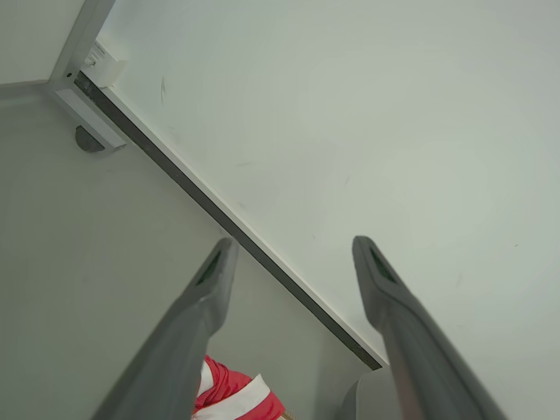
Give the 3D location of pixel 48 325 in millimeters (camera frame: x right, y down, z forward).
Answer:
(-356, 177, 425)

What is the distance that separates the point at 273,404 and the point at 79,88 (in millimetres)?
850

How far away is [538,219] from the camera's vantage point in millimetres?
648

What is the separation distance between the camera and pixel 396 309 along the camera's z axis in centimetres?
7.2

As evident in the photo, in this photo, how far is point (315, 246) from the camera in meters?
0.820

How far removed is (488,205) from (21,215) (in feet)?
3.185

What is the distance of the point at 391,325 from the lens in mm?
72

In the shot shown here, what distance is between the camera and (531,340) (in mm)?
794

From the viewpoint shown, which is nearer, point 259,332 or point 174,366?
point 174,366

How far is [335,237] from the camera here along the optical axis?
79.4 centimetres

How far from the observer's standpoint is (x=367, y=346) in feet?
3.080

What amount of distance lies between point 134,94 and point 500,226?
0.981 m

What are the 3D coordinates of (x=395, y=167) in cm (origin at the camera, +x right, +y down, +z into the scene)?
(27.8, -10.1, 67.6)

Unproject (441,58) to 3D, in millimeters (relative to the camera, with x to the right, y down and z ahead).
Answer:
(327, -306, 565)

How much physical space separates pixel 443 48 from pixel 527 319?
0.782m

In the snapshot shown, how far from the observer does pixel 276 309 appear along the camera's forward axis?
815 millimetres

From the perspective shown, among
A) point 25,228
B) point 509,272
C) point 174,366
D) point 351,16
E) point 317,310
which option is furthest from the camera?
point 317,310

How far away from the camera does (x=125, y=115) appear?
752 mm

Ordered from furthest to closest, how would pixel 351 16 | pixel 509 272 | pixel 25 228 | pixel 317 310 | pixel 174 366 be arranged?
pixel 317 310, pixel 509 272, pixel 351 16, pixel 25 228, pixel 174 366

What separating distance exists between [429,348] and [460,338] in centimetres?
102.1

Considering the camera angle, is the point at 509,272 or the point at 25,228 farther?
the point at 509,272

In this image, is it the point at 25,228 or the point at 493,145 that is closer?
the point at 25,228

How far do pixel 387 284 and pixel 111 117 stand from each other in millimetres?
874
